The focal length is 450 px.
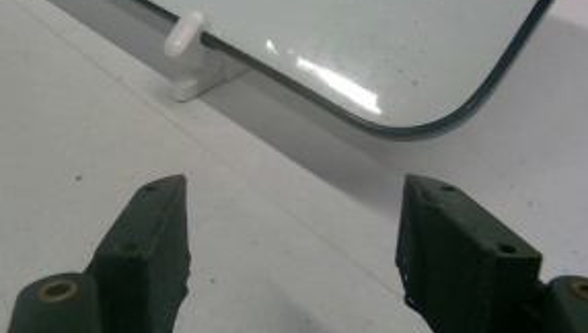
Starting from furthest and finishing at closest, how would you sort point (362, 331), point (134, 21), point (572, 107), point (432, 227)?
point (134, 21)
point (572, 107)
point (362, 331)
point (432, 227)

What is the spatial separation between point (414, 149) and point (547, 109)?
0.076 m

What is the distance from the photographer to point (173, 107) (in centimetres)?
20.5

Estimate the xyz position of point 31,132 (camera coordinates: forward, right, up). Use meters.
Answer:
(0.187, -0.115, 0.015)

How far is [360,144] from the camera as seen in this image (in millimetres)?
197

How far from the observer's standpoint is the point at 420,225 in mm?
91

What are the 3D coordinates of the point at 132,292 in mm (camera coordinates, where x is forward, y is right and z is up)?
(66, -25, -20)

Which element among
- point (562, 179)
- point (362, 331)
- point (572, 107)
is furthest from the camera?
point (572, 107)

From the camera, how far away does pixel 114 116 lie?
0.198 metres

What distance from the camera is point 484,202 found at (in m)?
0.180

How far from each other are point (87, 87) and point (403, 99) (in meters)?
0.149

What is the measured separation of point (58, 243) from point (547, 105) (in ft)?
0.739

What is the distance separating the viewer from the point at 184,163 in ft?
0.598

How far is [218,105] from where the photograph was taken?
0.208 metres

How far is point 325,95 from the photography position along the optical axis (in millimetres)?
168

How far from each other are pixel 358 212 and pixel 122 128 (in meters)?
0.108

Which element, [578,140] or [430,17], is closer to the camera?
[430,17]

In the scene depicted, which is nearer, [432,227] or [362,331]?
[432,227]

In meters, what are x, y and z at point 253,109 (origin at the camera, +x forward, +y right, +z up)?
(0.208, -0.019, 0.026)

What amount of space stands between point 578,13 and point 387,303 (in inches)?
9.67

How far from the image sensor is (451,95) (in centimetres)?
15.1

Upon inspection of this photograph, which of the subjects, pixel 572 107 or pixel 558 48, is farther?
pixel 558 48

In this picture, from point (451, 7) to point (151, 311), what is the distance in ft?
0.454
